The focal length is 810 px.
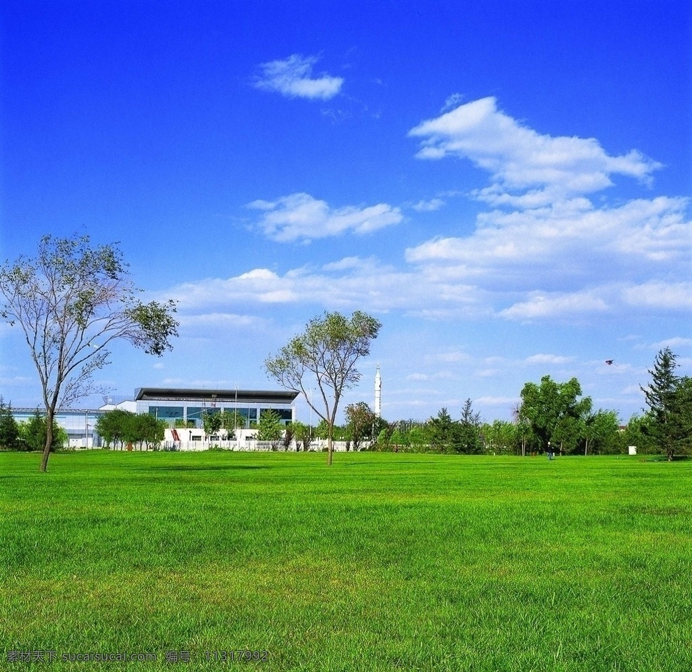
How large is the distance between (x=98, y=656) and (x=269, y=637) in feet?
4.81

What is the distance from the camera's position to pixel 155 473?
42562 mm

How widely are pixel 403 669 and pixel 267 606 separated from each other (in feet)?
7.88

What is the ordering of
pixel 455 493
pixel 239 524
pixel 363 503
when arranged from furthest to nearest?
1. pixel 455 493
2. pixel 363 503
3. pixel 239 524

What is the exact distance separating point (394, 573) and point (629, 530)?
6.78 m

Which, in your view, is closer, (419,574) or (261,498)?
(419,574)

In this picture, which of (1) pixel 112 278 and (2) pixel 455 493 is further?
(1) pixel 112 278

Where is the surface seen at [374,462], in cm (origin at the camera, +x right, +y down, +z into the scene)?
(231, 1045, 6712)

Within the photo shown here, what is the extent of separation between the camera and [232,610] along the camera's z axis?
826cm

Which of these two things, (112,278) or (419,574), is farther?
(112,278)

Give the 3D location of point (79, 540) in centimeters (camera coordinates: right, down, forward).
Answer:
(-420, 322, 1284)

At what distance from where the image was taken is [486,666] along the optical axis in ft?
21.4

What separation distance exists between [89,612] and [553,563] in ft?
20.7

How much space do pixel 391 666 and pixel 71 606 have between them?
3.69m

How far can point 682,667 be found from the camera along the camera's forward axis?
659 centimetres

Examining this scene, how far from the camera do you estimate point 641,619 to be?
26.6ft

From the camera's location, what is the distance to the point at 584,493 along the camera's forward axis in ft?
82.9

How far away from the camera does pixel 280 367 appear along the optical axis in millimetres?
71000

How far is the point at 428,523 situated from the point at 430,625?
7.89 meters

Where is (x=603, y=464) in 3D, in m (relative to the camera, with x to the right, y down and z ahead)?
(20.09, 10.00, 63.59)

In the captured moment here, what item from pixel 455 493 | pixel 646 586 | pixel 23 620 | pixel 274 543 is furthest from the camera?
pixel 455 493

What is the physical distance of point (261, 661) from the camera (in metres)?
6.59

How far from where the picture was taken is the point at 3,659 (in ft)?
21.5
